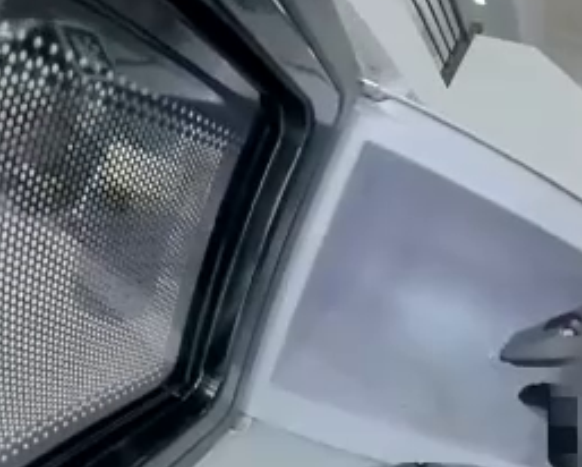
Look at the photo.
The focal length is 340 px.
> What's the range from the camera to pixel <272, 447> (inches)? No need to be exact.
9 inches
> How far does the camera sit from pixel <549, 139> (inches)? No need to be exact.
102 inches
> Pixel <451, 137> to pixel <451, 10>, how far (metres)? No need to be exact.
4.27 metres
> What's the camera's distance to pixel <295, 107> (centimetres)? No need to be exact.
15 centimetres
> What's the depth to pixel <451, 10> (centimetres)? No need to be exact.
332 centimetres
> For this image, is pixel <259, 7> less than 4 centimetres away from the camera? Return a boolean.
false
